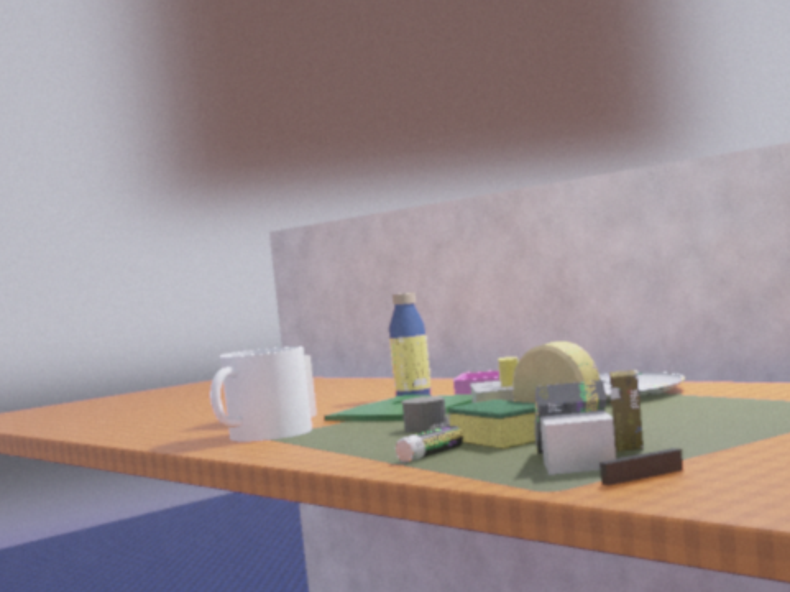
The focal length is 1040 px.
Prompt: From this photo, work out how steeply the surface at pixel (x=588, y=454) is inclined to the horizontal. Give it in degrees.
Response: 90

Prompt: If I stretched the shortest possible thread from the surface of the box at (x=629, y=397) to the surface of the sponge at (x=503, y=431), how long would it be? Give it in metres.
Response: 0.075

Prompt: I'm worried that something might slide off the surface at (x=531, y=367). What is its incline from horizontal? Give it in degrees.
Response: 89

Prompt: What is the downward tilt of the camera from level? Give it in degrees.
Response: 1

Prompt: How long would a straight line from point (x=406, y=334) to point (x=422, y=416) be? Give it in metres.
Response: 0.292

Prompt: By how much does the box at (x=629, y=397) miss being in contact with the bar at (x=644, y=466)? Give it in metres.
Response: 0.090

